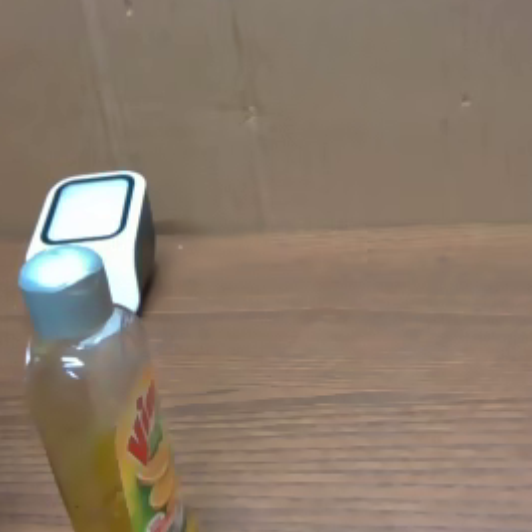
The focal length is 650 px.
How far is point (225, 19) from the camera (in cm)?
57.8
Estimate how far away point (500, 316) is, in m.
0.47
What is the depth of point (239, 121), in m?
0.62
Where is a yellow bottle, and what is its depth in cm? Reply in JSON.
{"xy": [91, 376], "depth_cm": 23.9}
